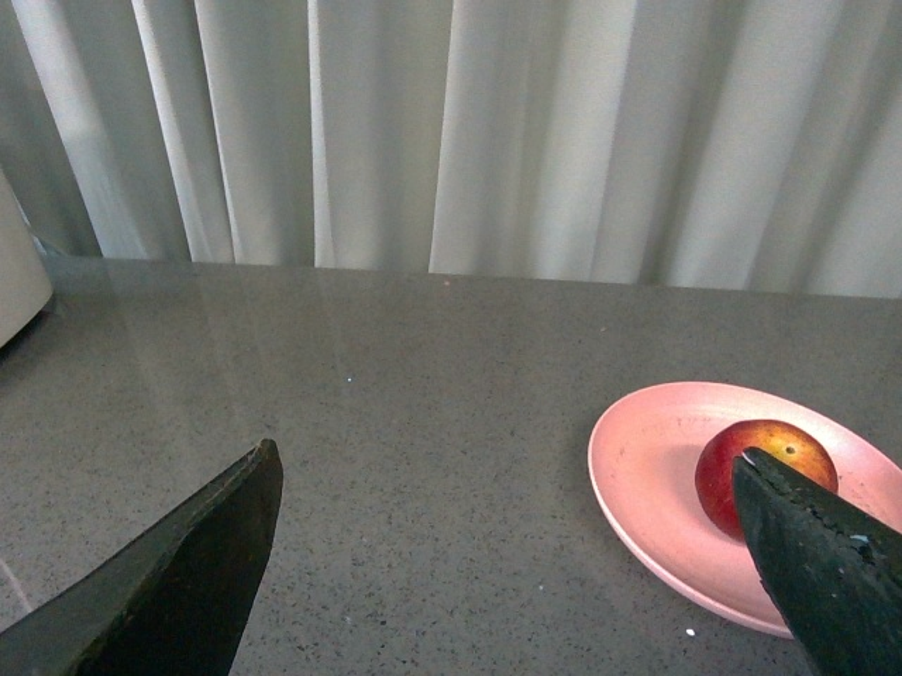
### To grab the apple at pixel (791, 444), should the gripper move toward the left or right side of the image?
Right.

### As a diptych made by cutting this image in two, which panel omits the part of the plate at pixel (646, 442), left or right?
Left.

